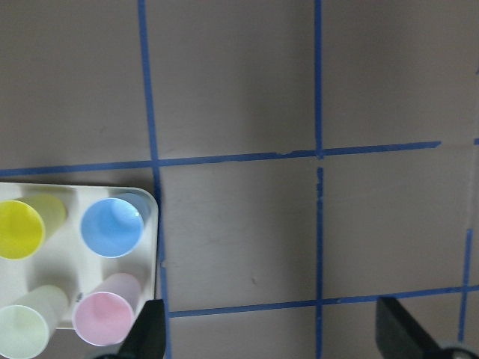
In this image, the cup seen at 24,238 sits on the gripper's left.
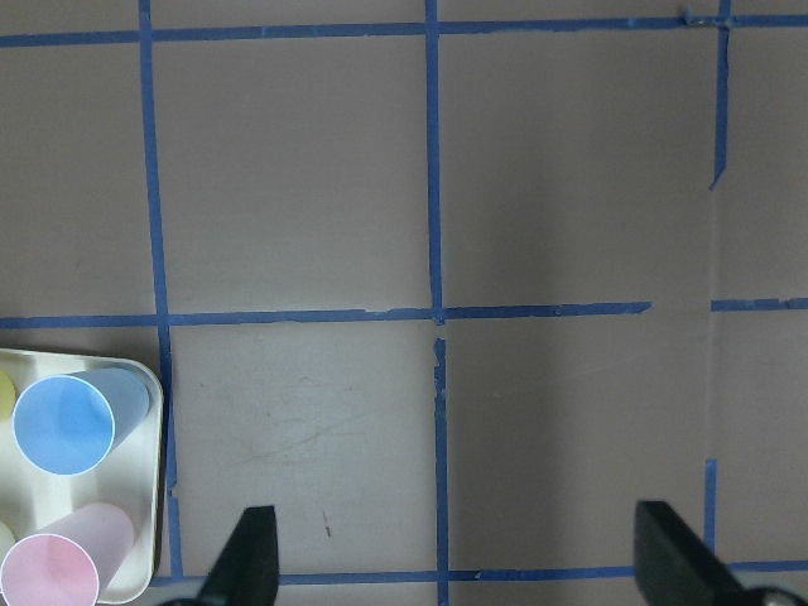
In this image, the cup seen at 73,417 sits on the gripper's left.
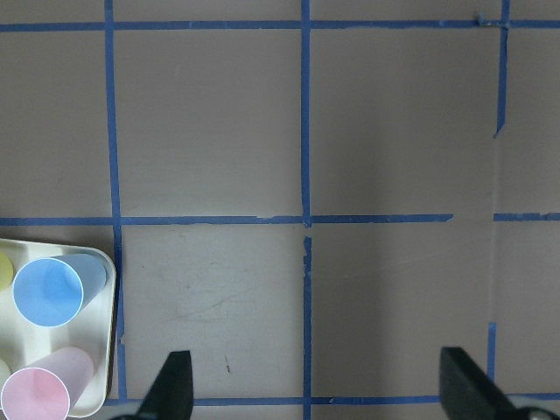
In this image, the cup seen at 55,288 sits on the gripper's left.
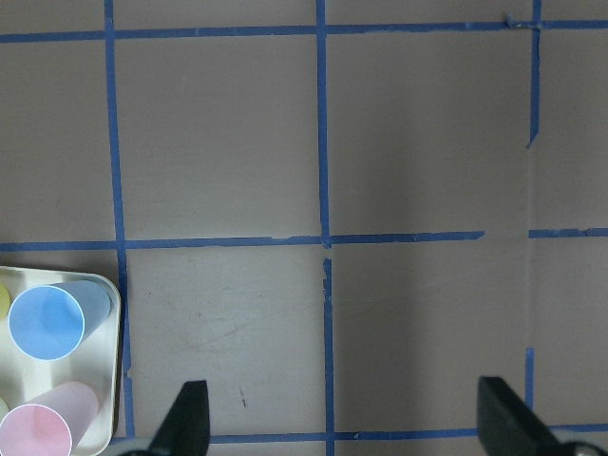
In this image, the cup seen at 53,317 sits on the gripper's left.
